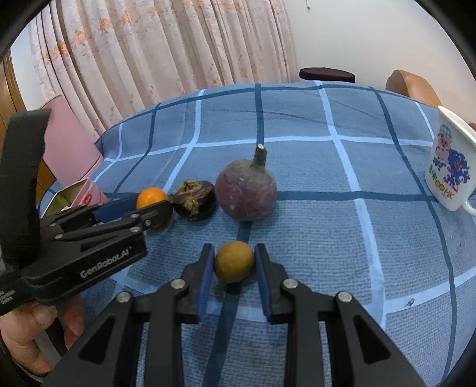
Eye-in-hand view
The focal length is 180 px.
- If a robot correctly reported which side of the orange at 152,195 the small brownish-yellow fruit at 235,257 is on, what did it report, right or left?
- right
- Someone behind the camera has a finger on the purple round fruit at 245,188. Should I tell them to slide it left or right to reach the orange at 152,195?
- left
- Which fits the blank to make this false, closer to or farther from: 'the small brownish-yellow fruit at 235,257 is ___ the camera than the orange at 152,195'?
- farther from
